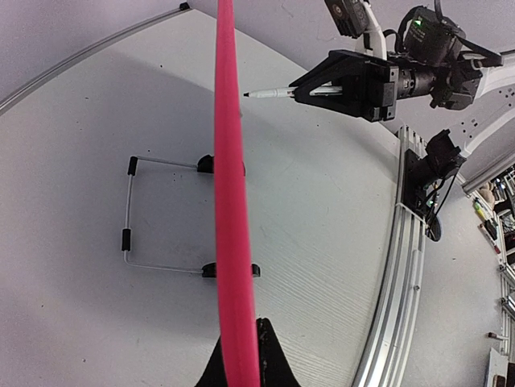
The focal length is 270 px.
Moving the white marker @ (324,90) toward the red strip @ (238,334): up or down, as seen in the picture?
down
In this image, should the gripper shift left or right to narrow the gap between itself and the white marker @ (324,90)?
right
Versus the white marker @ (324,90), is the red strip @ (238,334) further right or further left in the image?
left
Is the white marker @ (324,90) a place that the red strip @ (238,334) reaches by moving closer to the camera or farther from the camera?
farther
